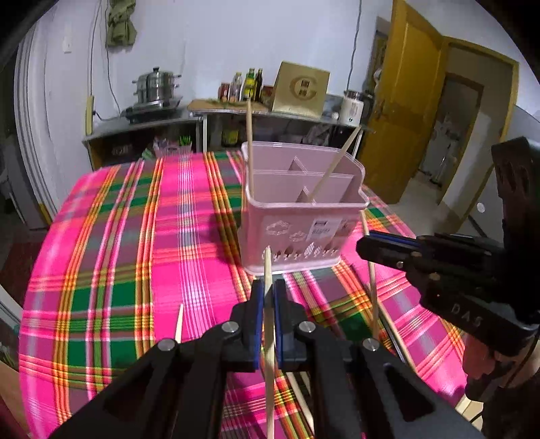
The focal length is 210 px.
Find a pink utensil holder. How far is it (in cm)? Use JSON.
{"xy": [306, 235], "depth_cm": 24.1}
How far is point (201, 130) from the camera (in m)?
0.983
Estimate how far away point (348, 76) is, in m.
1.260
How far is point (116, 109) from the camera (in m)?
1.016
